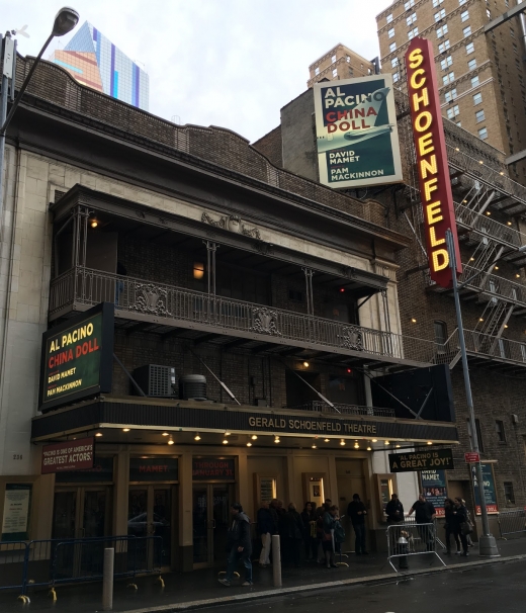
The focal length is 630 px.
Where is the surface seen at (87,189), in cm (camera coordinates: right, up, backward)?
(-434, 289, -1558)

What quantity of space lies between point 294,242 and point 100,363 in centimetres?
1156

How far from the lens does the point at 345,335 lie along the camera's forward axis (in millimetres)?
21844

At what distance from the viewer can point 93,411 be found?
12.7 m

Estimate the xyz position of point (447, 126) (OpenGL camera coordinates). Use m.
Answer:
(9.79, 9.52, -33.44)

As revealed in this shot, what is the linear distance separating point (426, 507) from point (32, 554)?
1114 cm

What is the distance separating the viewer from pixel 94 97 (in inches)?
717

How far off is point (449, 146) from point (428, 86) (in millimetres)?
6088

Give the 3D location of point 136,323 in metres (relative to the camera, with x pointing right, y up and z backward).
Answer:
(-3.30, -0.43, -16.41)

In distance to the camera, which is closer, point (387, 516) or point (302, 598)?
point (302, 598)

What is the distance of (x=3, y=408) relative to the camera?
47.2 ft

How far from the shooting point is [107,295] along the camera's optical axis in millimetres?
16391

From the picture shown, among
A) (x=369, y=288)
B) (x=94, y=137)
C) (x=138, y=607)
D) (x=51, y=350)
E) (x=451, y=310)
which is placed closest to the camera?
(x=138, y=607)

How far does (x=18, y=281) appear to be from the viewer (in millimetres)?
15406

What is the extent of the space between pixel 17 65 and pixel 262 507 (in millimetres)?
13399

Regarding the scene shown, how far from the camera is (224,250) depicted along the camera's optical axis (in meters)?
19.6

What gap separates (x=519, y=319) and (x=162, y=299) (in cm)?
2205

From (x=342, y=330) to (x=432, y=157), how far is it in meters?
9.42

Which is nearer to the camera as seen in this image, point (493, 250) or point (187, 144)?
point (187, 144)

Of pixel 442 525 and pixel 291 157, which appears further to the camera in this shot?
pixel 291 157

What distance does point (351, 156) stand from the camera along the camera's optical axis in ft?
92.4

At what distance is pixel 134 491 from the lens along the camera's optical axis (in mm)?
16562

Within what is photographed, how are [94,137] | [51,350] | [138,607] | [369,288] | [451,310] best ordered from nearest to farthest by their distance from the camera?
[138,607] → [51,350] → [94,137] → [369,288] → [451,310]
